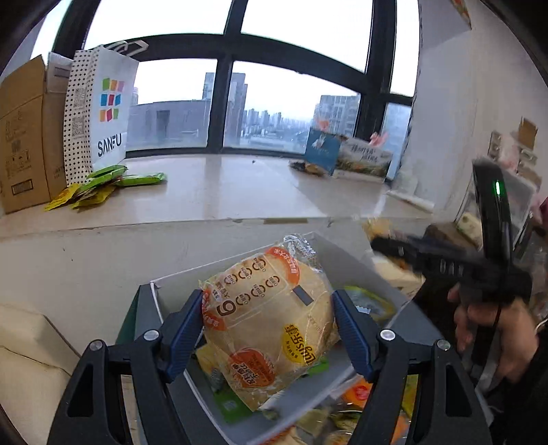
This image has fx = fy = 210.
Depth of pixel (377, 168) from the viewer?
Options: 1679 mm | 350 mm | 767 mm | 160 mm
767 mm

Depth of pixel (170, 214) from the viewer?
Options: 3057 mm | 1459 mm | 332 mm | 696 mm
332 mm

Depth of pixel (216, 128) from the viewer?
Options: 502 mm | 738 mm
738 mm

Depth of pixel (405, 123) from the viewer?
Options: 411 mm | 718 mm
718 mm

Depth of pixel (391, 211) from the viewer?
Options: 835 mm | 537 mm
537 mm

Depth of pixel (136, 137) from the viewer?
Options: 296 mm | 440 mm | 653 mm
653 mm

